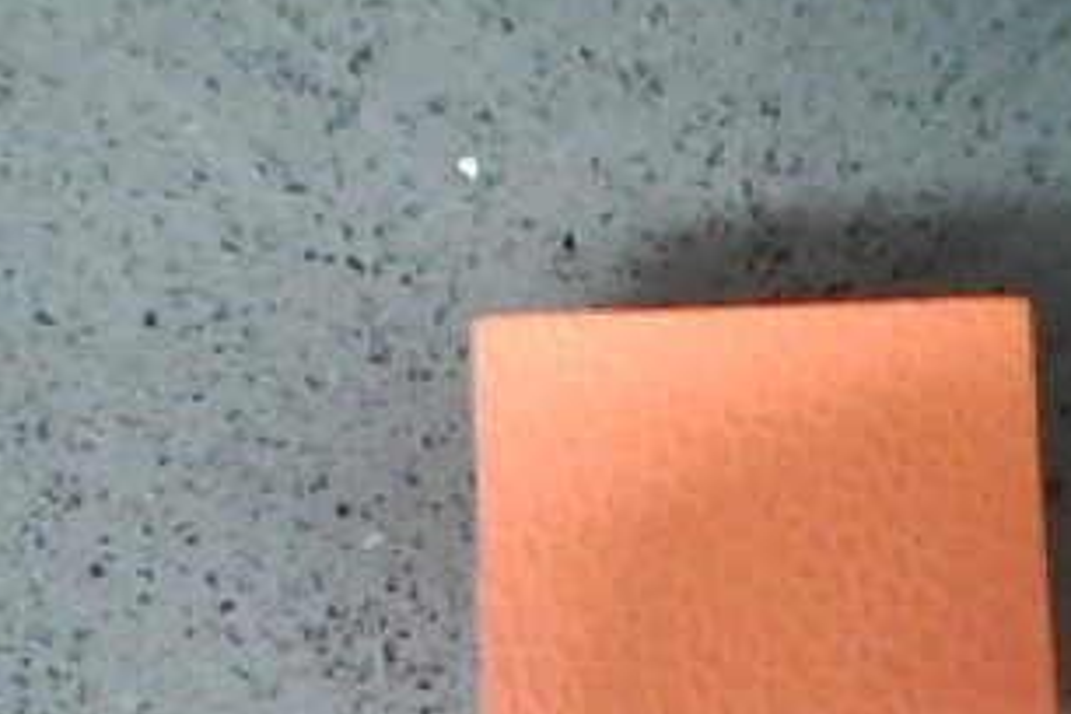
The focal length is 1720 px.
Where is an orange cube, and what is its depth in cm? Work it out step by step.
Pixel: (764, 572)
Edge pixels: (479, 602), (1046, 582)
Span in pixels = √((1046 − 479)² + (602 − 582)²) = 567 px
True span ≈ 5.9 cm
Depth = focal length × true span ÷ span in pixels = 1720 × 5.9 ÷ 567 = 17.9 cm
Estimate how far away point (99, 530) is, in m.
0.24
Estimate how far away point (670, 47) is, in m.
0.25
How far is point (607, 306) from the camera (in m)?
0.24
